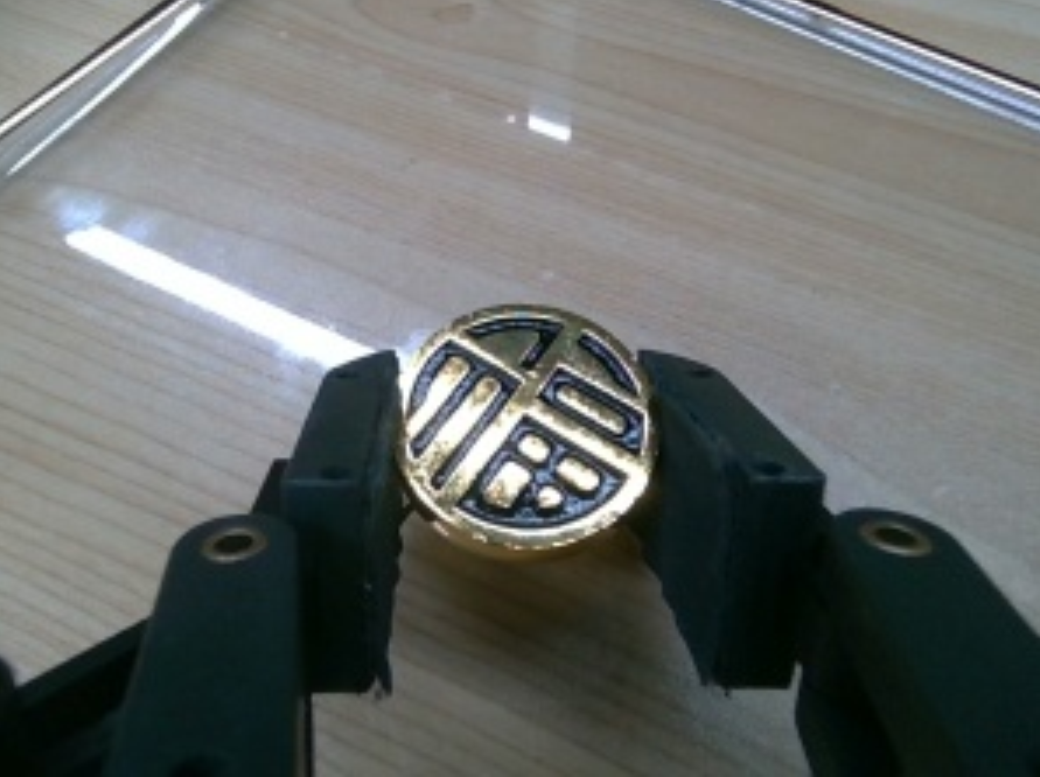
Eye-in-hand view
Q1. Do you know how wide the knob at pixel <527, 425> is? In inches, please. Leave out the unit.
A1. 1

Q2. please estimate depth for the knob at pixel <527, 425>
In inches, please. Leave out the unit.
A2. 3

